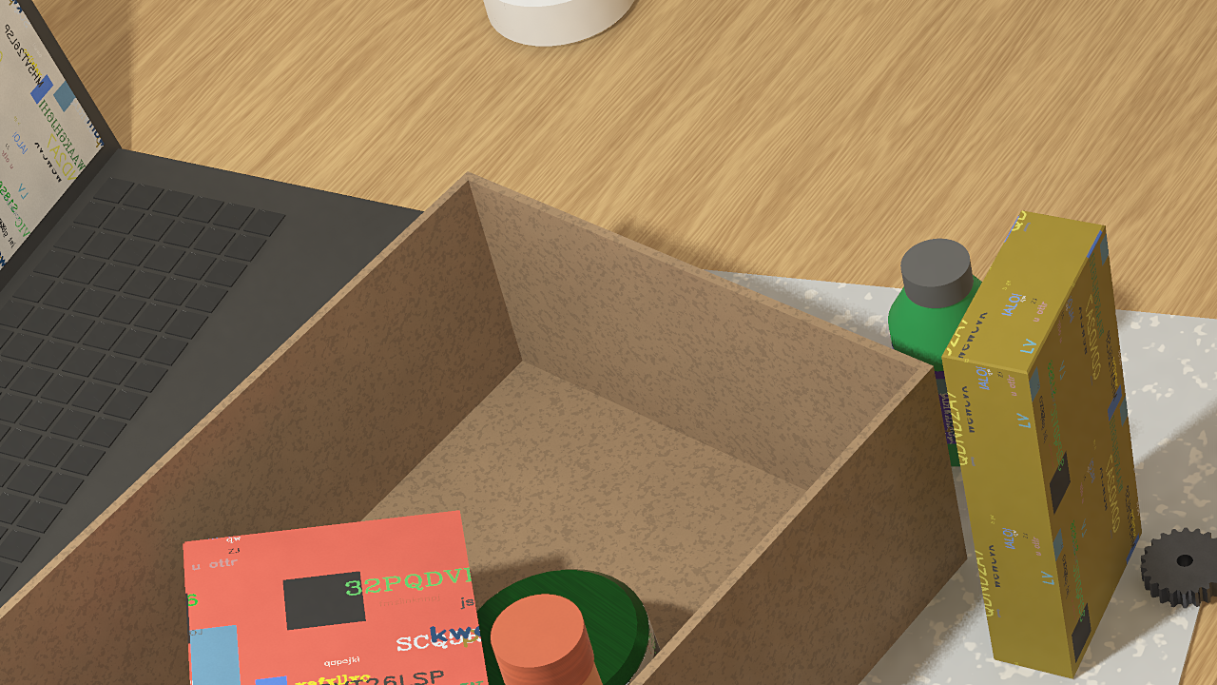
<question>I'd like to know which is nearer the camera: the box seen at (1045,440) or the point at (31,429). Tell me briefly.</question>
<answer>The box seen at (1045,440) is closest.</answer>
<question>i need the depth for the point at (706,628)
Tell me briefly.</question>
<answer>4.1 ft, roughly.</answer>
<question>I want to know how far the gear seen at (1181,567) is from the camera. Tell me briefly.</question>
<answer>The camera is 4.5 ft from the gear seen at (1181,567).</answer>
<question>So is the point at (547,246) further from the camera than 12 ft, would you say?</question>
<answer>no</answer>
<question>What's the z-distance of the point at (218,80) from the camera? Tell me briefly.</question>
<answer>Somewhere near 5.8 ft.</answer>
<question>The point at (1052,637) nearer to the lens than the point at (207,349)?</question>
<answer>yes</answer>
